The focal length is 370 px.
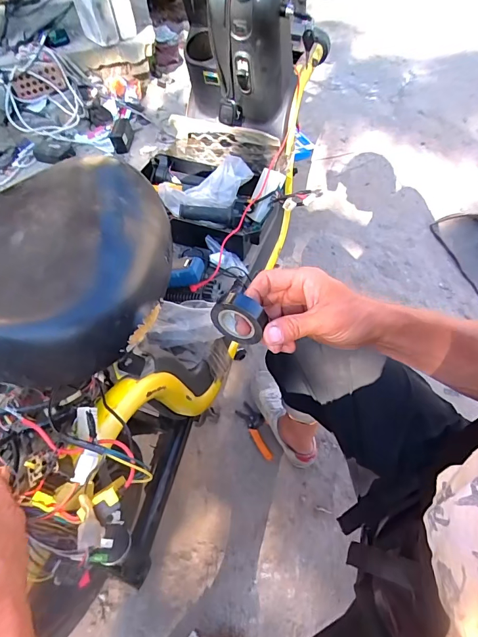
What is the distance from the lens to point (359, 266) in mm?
1232

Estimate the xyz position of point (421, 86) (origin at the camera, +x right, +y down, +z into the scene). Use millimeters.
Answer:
(884, -1127, 1817)

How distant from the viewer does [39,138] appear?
1.595 metres

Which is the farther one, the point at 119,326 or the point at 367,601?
the point at 367,601

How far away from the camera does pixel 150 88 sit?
1.744 metres

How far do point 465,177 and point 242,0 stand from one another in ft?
3.973

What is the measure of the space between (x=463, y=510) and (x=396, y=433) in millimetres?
235

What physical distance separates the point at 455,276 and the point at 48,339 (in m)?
1.223

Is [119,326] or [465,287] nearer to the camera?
[119,326]

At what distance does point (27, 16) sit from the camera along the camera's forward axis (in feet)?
5.025

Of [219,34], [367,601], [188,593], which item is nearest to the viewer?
[367,601]

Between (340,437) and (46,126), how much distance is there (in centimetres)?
170.4

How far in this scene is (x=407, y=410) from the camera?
53.3cm

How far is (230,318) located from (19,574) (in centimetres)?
26.4

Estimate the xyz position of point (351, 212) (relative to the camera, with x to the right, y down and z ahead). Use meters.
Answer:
(0.413, -0.389, 1.374)

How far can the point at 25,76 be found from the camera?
1.518m

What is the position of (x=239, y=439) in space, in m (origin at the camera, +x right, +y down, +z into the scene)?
(0.003, 0.308, 0.957)

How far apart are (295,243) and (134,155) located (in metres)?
0.803

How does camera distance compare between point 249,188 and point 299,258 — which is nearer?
point 249,188

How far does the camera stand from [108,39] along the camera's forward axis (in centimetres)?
156.8

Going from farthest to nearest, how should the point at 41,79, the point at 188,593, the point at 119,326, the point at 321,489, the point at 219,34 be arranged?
1. the point at 41,79
2. the point at 321,489
3. the point at 188,593
4. the point at 219,34
5. the point at 119,326

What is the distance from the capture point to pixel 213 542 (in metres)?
0.835

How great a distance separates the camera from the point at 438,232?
126.5 centimetres
